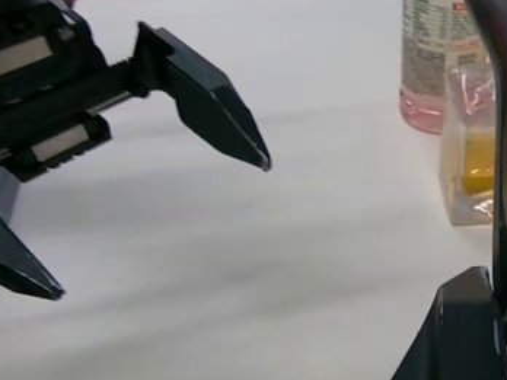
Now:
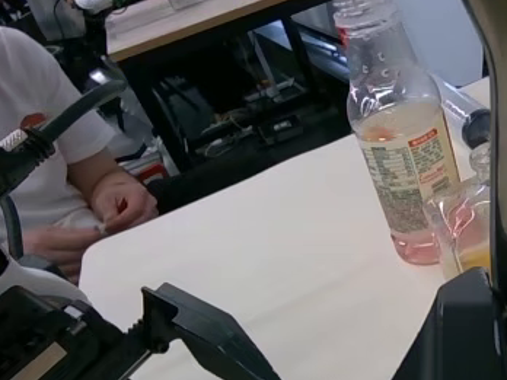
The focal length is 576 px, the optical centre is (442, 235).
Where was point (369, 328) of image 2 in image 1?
[353, 170]
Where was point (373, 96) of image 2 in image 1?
out of view
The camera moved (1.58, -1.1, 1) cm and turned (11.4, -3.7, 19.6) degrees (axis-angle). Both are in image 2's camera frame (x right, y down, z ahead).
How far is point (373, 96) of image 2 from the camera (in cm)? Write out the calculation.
Same point in image 1: out of view, so can't triangulate
Depth ≈ 37.1 cm
